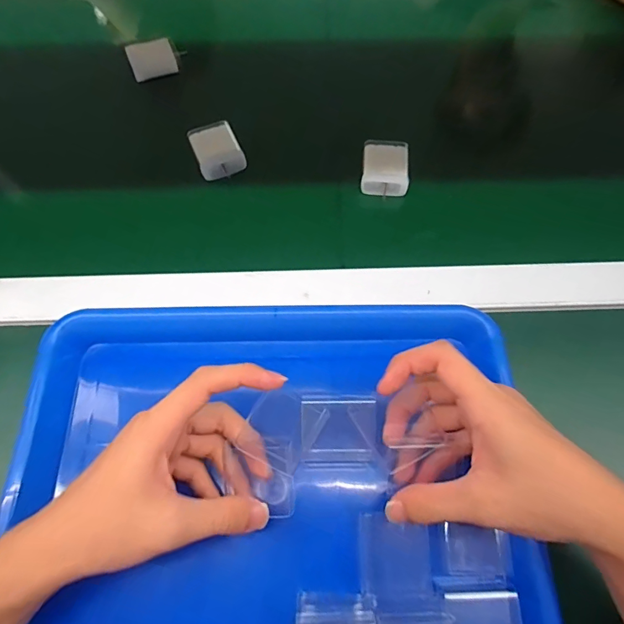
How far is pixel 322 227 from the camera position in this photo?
0.38 m

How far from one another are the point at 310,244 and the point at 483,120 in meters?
0.85

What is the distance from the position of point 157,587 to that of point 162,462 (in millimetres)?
106

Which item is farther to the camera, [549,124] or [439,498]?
[549,124]

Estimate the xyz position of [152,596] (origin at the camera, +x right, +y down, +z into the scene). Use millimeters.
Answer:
(-101, 181, 274)

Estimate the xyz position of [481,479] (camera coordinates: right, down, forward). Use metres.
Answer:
(0.090, 0.089, 0.230)

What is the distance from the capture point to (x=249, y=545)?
0.29 m

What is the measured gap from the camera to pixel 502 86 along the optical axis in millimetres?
966

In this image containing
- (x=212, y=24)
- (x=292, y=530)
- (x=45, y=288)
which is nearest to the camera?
(x=292, y=530)

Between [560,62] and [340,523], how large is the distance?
1.07 m

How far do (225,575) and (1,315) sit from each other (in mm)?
261

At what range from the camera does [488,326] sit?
1.032 ft

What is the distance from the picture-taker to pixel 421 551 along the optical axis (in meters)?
0.27

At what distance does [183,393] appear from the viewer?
0.791 ft

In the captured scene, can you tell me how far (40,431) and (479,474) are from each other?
28.3cm

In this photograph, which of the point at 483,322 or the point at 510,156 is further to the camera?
the point at 510,156

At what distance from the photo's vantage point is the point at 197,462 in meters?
0.29

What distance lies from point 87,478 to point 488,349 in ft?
0.89

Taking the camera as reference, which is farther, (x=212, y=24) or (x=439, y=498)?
(x=212, y=24)

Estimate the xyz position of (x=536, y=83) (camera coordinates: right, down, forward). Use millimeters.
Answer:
(505, -514, 969)

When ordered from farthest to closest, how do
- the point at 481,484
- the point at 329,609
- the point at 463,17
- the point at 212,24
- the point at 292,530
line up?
the point at 463,17, the point at 212,24, the point at 292,530, the point at 329,609, the point at 481,484

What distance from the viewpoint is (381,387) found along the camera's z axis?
25.7 cm

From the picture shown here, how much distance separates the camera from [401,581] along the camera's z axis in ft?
0.87
